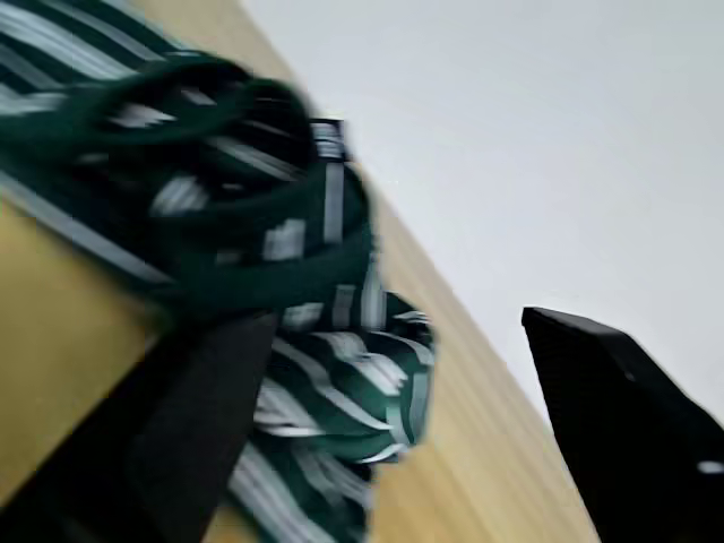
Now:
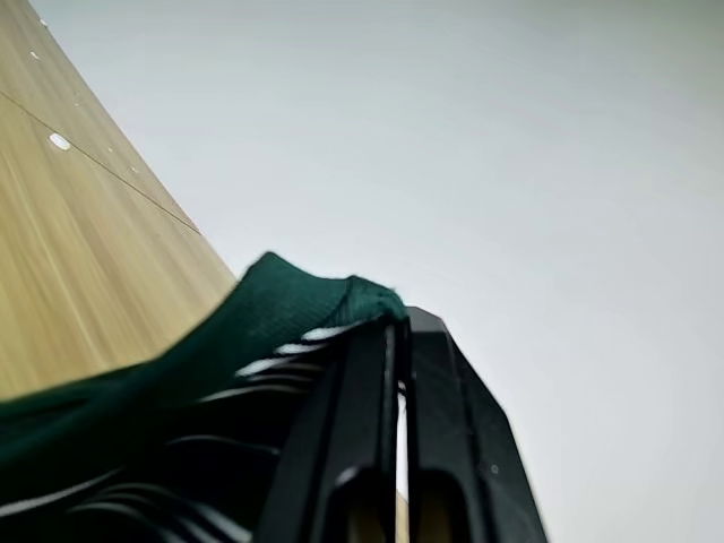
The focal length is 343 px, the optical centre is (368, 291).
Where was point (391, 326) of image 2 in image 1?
on the gripper
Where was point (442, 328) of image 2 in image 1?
on the gripper
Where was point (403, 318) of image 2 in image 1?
on the gripper
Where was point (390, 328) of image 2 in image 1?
on the gripper
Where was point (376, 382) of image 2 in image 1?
on the gripper
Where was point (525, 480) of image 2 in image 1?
on the gripper
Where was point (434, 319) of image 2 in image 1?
on the gripper
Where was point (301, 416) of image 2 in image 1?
on the gripper
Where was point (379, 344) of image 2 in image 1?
on the gripper
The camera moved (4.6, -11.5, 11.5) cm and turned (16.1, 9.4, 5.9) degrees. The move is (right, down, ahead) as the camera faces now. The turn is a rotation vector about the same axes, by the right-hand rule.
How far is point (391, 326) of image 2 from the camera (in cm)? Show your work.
Match in image 1: it moves with the camera, so can't triangulate
Depth by eye ≈ 7.5 cm
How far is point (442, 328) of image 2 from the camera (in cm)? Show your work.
Match in image 1: it moves with the camera, so can't triangulate
Depth by eye ≈ 7.5 cm
